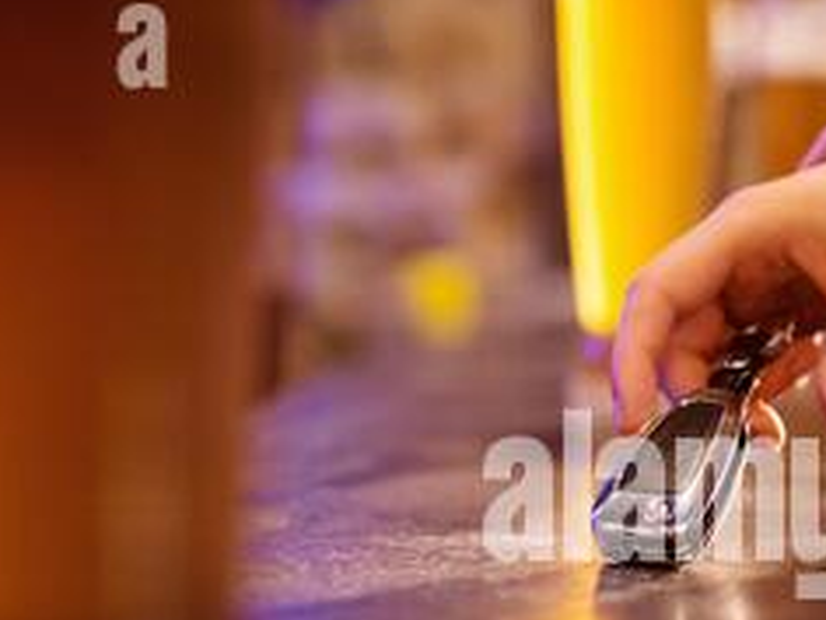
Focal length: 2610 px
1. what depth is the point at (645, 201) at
~108.7 cm
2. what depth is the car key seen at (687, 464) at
~74.5 cm
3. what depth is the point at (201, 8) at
~52.1 cm
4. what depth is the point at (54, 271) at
~52.0 cm
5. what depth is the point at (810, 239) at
~92.3 cm
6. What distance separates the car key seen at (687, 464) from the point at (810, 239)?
~20.2 cm
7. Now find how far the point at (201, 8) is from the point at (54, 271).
~6.0 cm
